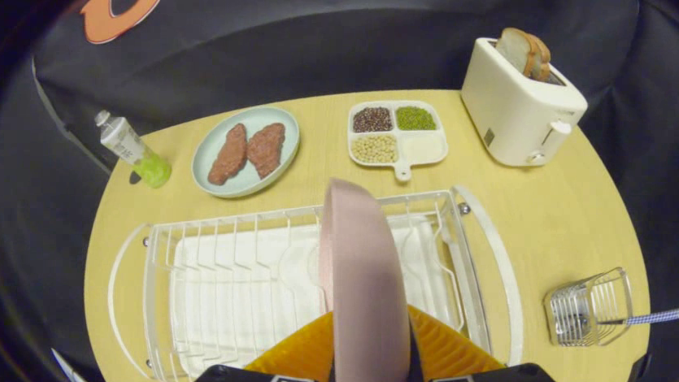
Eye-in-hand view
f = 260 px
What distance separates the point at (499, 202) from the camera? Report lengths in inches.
Approximately 13.6 inches.

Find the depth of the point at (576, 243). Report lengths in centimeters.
It's 27.3 centimeters away.

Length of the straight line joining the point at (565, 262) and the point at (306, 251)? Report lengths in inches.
Roughly 15.0 inches in a straight line.

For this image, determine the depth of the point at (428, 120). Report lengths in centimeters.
About 45.5 centimeters.

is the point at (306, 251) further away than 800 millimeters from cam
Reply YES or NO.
NO

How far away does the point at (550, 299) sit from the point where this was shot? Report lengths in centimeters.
It's roughly 22.2 centimeters from the lens.

